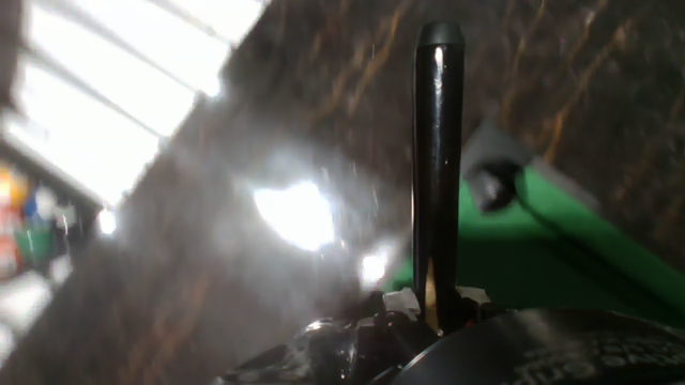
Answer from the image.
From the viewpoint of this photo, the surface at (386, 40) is 370 mm away.
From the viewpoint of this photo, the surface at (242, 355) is 353 mm away.
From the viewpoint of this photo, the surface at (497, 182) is 329 mm away.
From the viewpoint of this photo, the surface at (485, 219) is 301 mm away.
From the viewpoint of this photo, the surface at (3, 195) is 345 mm away.
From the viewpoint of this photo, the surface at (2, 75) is 371 mm away.
